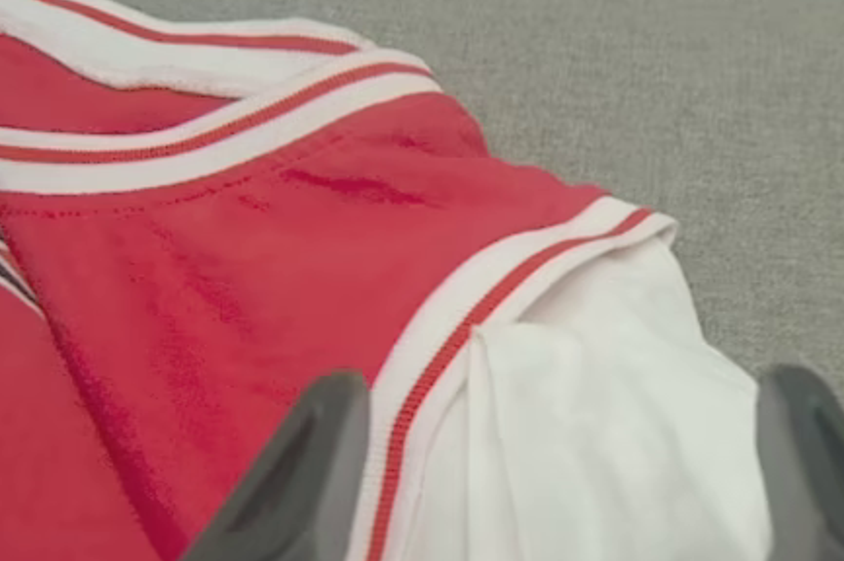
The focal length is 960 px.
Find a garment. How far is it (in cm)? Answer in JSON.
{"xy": [277, 228], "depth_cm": 18.8}
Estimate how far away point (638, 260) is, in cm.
17.5
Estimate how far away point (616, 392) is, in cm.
14.3
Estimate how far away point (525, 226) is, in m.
0.183
